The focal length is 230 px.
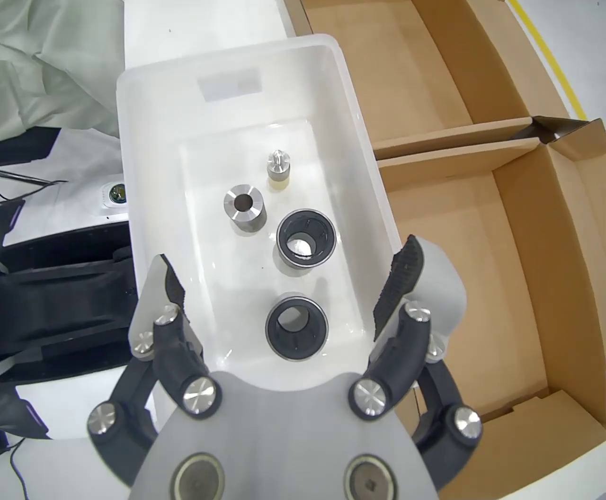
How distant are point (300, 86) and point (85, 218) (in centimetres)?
54.6

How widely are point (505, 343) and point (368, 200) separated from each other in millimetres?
259

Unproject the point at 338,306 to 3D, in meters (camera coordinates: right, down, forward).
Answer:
(0.046, 0.075, 0.255)

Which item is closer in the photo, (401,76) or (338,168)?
(338,168)

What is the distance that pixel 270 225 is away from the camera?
0.266 metres

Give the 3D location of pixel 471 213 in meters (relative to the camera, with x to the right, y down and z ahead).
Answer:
(0.220, -0.033, 0.277)

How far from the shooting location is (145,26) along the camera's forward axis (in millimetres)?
303

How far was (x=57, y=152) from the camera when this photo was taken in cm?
83.2

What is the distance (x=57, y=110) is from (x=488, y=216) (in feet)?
2.510

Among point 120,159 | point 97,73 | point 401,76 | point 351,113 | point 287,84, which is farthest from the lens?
point 120,159

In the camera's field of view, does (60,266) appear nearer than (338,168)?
No

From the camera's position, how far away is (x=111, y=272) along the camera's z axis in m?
0.543

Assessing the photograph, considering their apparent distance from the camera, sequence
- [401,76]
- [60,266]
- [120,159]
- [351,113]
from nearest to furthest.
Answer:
1. [351,113]
2. [401,76]
3. [60,266]
4. [120,159]

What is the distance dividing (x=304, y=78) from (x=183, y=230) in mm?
209

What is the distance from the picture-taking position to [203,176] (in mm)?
272

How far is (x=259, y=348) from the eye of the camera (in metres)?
0.247

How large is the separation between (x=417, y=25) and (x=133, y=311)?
2.647 feet

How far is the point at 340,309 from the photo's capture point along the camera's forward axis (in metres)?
0.255

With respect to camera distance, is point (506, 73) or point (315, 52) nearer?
point (315, 52)

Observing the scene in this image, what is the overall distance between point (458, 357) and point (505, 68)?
1.120 feet

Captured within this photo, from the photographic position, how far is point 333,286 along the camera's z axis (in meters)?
0.258

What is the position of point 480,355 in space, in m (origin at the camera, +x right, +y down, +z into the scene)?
(0.216, 0.137, 0.252)

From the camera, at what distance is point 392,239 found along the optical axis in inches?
6.60
